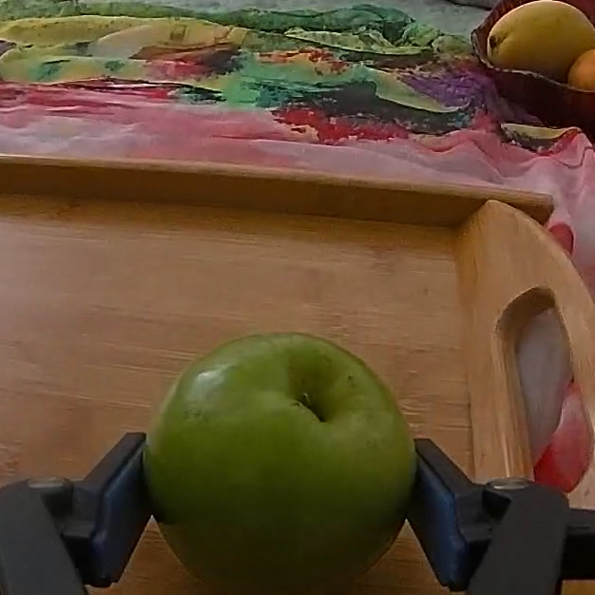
[request] In this frame rotated by 180 degrees, is the green apple to the right or left of the yellow fruit at (540, 37)?
A. right B. left
[reply] A
[request] Hauling the yellow fruit at (540, 37) over to the green apple, which side of the yellow fruit at (540, 37) is the trailing side, right or left?
A. right B. left
[reply] A
[request] Cutting a taut straight cable from the camera to each object, which object, the green apple or the yellow fruit at (540, 37), gets the shorter cable?
A. the yellow fruit B. the green apple
[reply] B
